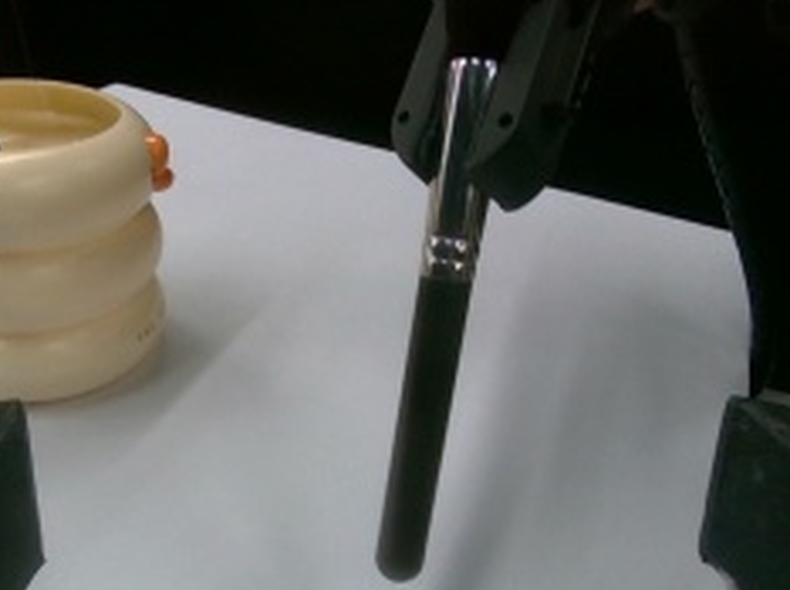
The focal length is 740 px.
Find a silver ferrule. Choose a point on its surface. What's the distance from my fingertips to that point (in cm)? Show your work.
Where the fingertips would meet: at (356, 430), depth ≈ 11.4 cm
Silver ferrule: at (454, 200), depth ≈ 15.7 cm
Ahead = object depth − fingertip depth = 15.7 − 11.4 = 4.3 cm
Right of the fingertips ≈ 2.5 cm
Down from the fingertips ≈ -4.6 cm
Total distance = √(ahead² + right² + down²) = √(4.3² + 2.5² + (-4.6)²) = 6.8 cm
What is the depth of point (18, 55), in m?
1.387
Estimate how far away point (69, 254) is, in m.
0.254
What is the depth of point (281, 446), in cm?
27.9
